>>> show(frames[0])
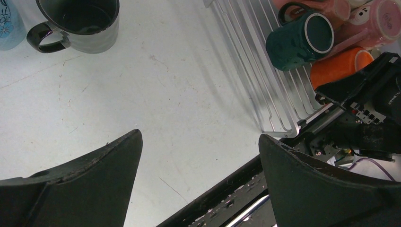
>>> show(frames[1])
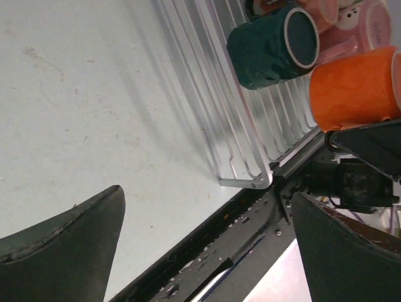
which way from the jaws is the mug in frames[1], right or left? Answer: Right.
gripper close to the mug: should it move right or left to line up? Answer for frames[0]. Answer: Left.
